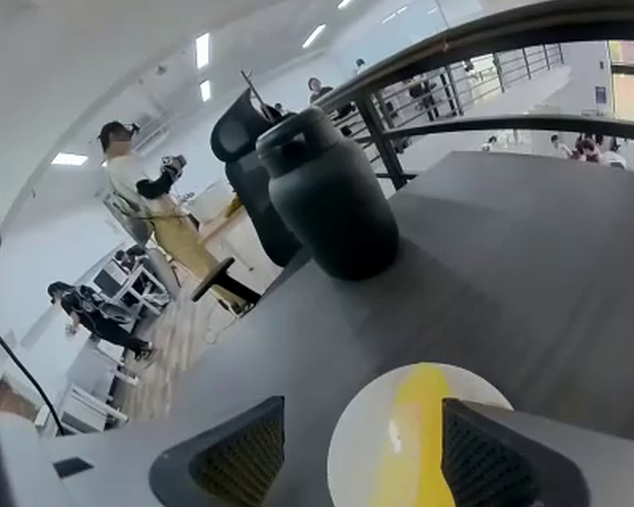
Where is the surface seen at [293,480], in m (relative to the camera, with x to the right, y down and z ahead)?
(-0.029, 0.191, 0.153)

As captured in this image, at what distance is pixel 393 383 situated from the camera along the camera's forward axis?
0.171 meters

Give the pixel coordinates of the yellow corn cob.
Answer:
[413, 499]

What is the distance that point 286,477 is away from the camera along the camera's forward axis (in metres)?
0.158

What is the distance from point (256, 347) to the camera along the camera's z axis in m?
0.320

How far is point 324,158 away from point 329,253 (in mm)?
112

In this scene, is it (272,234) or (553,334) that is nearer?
(553,334)

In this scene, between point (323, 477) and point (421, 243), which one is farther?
point (421, 243)

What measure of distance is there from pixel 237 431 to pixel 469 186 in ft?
1.356

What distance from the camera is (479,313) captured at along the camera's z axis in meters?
0.177

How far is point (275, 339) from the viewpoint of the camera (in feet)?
1.017

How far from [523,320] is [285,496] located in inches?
10.02

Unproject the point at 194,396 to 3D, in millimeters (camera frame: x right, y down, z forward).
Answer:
(-195, 209, 316)

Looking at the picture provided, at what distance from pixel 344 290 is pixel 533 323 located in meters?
0.219

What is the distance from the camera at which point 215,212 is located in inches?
67.78

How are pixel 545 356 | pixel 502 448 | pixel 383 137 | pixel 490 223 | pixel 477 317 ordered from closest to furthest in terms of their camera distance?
pixel 502 448 → pixel 545 356 → pixel 477 317 → pixel 490 223 → pixel 383 137

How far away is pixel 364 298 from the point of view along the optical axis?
277mm

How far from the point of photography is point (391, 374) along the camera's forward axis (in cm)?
17.8
